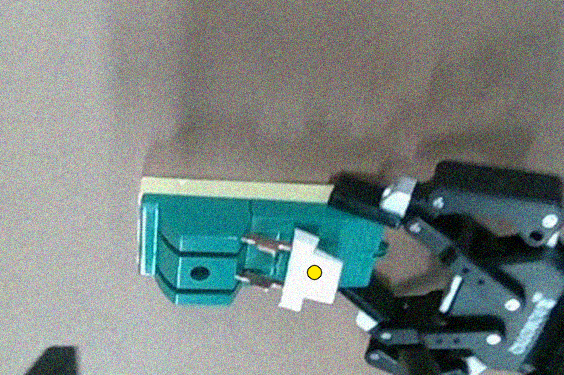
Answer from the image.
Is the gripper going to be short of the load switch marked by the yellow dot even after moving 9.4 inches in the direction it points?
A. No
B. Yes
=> A
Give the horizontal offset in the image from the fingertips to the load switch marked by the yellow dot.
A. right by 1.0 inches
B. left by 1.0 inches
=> A
